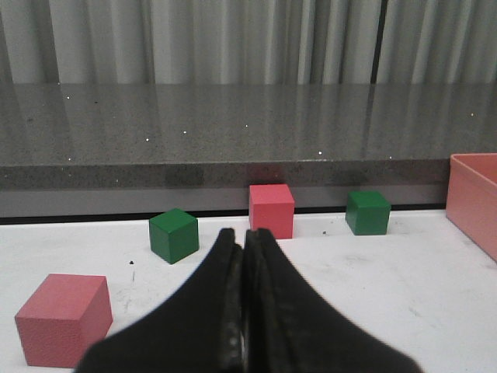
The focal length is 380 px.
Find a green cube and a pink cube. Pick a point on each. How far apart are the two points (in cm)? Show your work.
Green cube: pixel (173, 229), depth: about 48.6 cm
Pink cube: pixel (66, 316), depth: about 33.6 cm
Gap across the image: about 8.2 cm
Depth gap = 48.6 - 33.6 = 15.0 cm
Total distance = sqrt(gap across the image^2 + depth gap^2) = sqrt(8.2^2 + 15.0^2) = 17.1 cm
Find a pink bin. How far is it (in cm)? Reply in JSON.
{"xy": [471, 197], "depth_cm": 54.9}
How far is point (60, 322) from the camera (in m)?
0.334
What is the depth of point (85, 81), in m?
1.126
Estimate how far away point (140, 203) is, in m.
0.602
